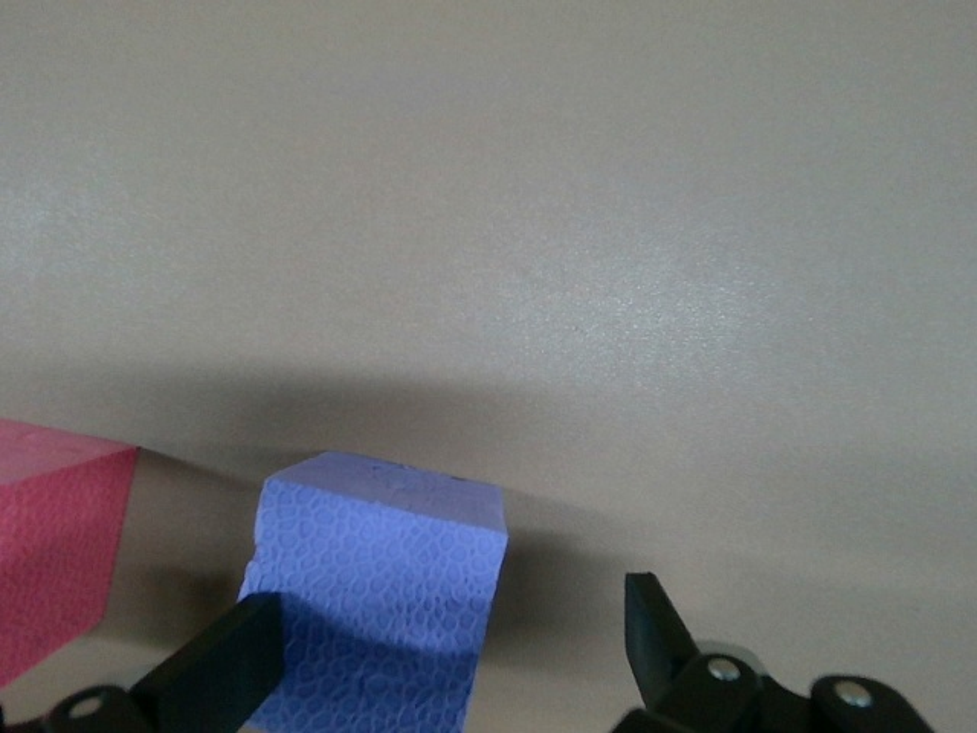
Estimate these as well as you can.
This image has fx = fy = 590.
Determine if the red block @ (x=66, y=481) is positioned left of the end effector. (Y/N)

Y

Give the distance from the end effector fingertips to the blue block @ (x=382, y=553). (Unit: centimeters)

3.2

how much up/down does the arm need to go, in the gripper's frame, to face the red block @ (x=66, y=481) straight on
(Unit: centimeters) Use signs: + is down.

-2.9

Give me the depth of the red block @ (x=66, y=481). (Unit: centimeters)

16.2

